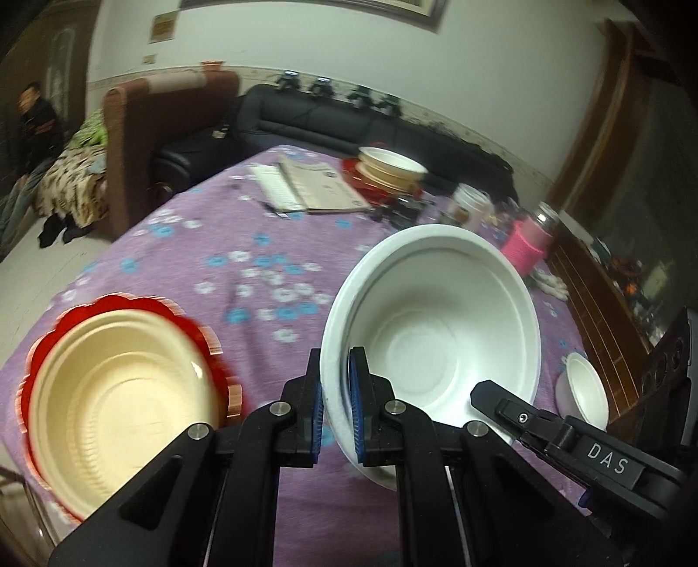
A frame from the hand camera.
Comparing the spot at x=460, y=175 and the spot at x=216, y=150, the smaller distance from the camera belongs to the spot at x=216, y=150.
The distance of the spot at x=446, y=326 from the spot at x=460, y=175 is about 1.54 meters.
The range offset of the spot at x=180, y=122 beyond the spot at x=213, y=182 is 0.63 meters.
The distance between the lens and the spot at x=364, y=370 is 0.10 meters.
